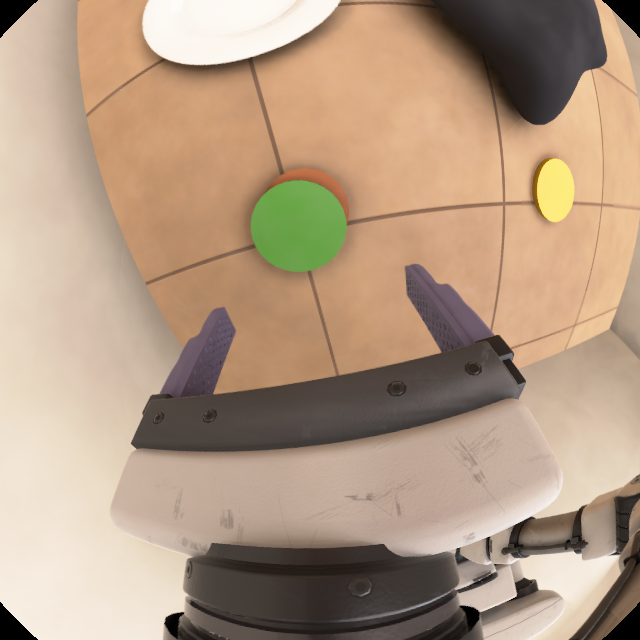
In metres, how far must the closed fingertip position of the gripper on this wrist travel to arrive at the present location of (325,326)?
0.19

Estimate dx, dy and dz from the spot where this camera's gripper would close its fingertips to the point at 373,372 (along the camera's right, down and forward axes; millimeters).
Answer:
(17, 26, -88)

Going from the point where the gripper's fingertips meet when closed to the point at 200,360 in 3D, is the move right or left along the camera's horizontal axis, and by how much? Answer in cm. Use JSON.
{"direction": "left", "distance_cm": 5.5}

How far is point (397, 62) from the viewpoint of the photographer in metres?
0.16

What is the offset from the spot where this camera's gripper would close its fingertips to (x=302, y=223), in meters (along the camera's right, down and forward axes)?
(-0.014, -0.083, 0.088)

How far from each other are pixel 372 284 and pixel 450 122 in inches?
8.53

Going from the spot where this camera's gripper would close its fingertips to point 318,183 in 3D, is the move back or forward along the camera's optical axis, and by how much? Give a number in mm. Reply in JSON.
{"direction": "forward", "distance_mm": 74}

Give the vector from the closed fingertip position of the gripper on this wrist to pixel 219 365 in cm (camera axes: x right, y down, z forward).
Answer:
(-5.2, 3.7, -2.1)

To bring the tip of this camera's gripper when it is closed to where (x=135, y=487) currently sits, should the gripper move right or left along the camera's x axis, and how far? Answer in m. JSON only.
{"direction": "left", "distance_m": 0.045}

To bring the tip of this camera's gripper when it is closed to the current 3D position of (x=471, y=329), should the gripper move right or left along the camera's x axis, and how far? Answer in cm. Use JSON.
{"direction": "right", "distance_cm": 5.9}

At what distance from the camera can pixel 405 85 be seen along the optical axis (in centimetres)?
17.4

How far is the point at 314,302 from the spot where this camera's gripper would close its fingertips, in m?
0.17

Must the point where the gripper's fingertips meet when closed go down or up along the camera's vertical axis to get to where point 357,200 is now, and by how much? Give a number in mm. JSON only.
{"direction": "up", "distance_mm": 114}

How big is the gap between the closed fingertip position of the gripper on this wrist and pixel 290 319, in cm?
18.2

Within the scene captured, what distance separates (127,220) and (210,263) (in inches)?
5.15

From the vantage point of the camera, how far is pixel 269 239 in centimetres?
24.8

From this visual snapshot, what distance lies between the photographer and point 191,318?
32.6cm

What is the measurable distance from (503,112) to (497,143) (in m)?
0.04

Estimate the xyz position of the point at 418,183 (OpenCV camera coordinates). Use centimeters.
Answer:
(10.6, -14.7, 23.6)

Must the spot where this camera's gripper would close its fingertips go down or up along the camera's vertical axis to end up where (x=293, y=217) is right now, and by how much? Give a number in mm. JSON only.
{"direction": "up", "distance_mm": 88}
